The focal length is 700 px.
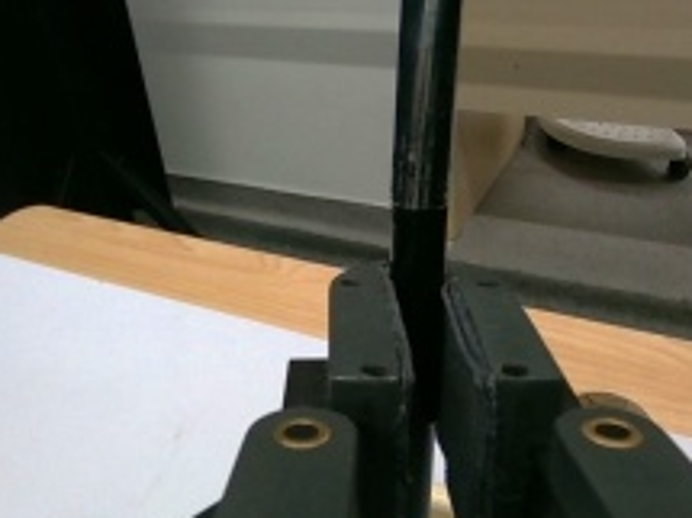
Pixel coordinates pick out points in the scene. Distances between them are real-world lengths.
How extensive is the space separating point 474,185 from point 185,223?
698 mm

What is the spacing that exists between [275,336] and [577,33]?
1.071 meters

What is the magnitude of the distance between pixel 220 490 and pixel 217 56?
1.365m

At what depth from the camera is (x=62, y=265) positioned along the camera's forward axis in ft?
1.829

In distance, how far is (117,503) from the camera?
0.331 m

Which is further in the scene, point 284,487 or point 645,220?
point 645,220

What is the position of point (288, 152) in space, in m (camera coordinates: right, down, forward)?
(-0.134, -0.244, 1.627)

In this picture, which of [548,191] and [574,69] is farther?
[548,191]

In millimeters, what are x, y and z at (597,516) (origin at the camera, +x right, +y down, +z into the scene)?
(22, 22, 60)

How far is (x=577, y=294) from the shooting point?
56.35 inches

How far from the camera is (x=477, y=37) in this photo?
1360mm

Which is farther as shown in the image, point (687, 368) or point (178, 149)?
point (178, 149)

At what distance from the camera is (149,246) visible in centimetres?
57.1

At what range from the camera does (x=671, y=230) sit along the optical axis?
5.231 ft

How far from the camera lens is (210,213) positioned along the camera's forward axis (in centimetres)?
178.6

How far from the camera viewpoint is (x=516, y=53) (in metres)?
1.348

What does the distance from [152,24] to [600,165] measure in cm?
118.9
